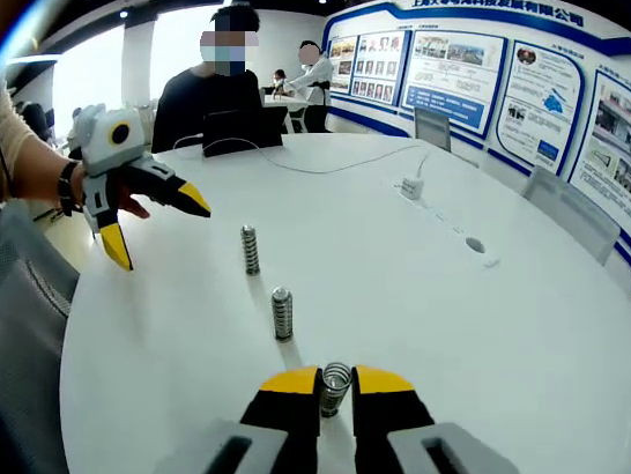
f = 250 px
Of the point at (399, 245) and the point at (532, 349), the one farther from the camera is the point at (399, 245).
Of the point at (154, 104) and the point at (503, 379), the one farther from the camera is the point at (154, 104).
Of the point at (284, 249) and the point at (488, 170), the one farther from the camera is the point at (488, 170).
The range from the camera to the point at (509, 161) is 57in.
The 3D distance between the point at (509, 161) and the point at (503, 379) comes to 81in.
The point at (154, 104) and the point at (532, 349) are 192in apart.
